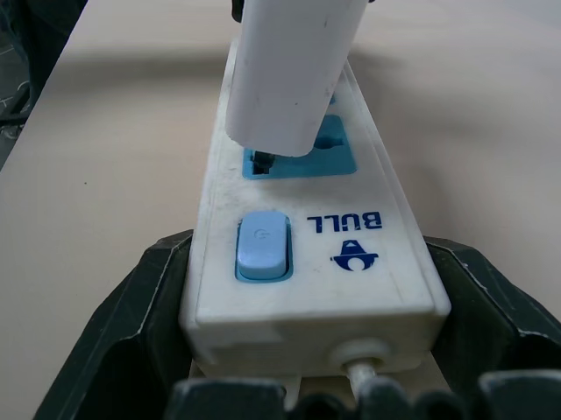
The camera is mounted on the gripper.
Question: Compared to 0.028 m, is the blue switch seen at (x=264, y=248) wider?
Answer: no

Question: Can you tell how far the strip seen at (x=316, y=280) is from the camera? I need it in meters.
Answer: The strip seen at (x=316, y=280) sits about 0.072 m away.

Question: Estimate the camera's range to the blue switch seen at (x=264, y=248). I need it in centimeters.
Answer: Its depth is about 7.4 cm.

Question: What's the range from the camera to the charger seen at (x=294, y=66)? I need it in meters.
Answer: 0.069 m from the camera.

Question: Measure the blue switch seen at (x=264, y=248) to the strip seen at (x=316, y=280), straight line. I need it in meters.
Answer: It's about 0.013 m.

